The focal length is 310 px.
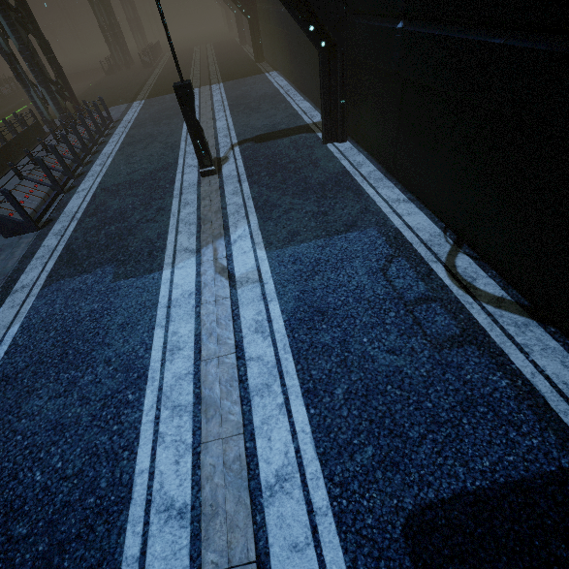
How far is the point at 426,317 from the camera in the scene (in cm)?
484

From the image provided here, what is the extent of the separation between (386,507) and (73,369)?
196 inches

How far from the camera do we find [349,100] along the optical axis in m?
9.79

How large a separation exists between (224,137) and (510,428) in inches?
493

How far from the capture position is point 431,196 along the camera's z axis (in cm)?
664

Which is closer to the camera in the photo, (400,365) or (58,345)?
(400,365)

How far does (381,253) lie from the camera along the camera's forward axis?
6.06 m

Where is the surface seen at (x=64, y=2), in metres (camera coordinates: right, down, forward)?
(-37.27, -47.70, 52.27)

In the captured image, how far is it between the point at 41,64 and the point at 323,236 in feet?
68.8

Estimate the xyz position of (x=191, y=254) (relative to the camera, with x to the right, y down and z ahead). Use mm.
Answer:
(-2099, -673, 6934)

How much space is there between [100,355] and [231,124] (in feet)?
37.9

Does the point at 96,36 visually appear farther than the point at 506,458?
Yes

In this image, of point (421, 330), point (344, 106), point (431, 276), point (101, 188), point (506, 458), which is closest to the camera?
point (506, 458)

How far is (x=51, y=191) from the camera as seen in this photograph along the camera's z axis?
33.5 ft

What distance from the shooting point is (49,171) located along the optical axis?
9.91 meters

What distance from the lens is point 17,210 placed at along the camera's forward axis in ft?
27.2

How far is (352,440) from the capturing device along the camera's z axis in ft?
12.1

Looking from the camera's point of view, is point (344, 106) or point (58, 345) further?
point (344, 106)

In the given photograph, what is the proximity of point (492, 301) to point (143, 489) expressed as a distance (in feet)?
18.0

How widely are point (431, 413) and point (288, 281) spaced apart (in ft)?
10.2

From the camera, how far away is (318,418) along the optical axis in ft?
12.9

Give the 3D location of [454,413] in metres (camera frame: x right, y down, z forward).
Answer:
(2.05, 1.56, 3.78)

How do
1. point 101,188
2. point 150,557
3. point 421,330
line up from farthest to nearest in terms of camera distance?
point 101,188
point 421,330
point 150,557
